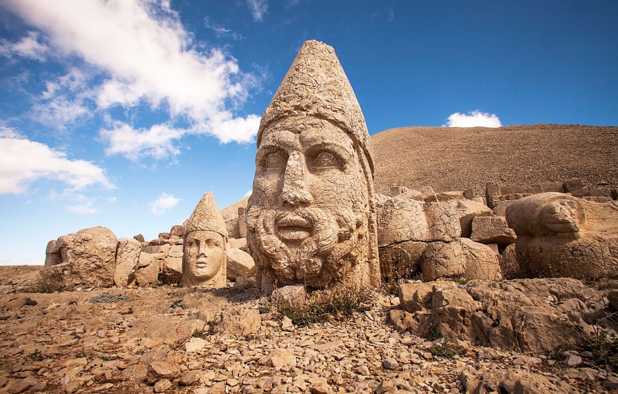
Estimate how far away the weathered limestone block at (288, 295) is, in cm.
358.0
